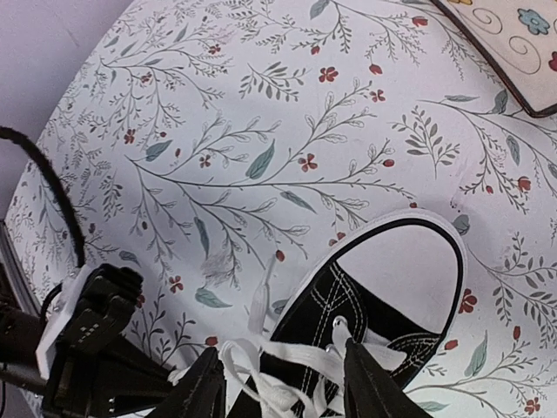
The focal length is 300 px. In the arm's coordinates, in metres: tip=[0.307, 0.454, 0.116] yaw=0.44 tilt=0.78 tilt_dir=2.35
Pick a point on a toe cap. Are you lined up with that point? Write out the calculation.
Toe cap: at (400, 271)
Spot straight below the gripper: (319, 333)
Error right in the image: about 0.045 m
Error up in the image: about 0.030 m
Image right, in the arm's axes = (cos(yaw), sin(yaw)) = (cos(0.44), sin(0.44)) = (0.905, 0.426)
Image up, in the arm's axes = (-sin(yaw), cos(yaw)) = (-0.426, 0.905)
Move = error right * image right + error up * image up = 0.045 * (0.905, 0.426) + 0.030 * (-0.426, 0.905) = (0.028, 0.046) m
New position = tip + move = (0.307, 0.454) + (0.028, 0.046) = (0.335, 0.500) m
Length of the move = sqrt(0.028^2 + 0.046^2) = 0.054 m
Lined up (within 0.02 m)? 0.054 >= 0.02, so no
